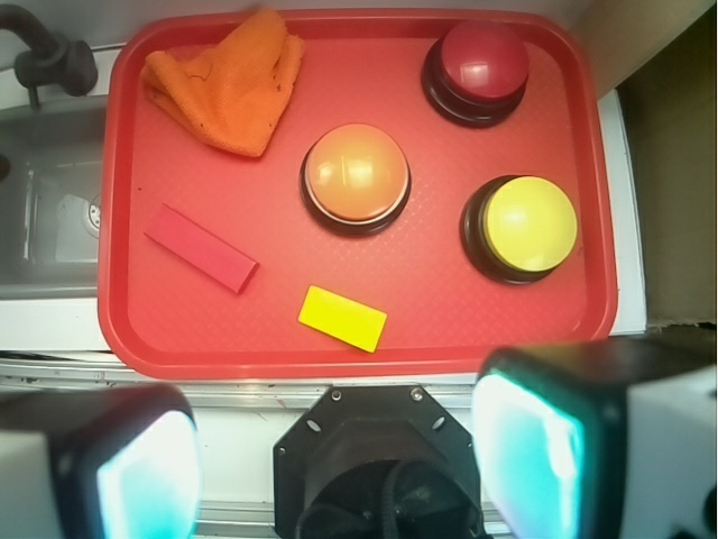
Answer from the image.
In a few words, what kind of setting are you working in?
Beside a small grey sink
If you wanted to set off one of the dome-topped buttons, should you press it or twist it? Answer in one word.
Press
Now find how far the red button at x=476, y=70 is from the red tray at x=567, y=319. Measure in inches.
9.2
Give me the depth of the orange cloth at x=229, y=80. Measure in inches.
12.4
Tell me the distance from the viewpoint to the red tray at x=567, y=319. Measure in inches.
12.7
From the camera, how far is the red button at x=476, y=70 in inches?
12.3
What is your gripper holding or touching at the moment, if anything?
My gripper isn't holding or touching anything.
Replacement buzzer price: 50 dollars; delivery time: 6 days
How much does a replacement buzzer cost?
A replacement buzzer costs 50 dollars.
